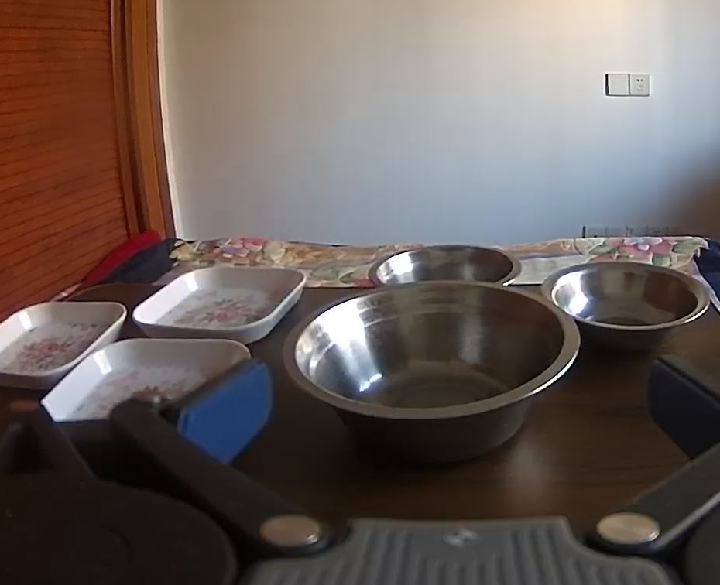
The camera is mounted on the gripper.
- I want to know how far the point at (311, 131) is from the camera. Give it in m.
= 2.269
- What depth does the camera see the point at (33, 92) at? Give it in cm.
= 105.6
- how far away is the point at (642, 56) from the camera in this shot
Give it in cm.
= 182.8
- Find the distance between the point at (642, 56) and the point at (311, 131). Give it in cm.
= 134.7
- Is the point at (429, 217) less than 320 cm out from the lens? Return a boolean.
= true
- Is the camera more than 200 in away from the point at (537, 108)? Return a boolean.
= false
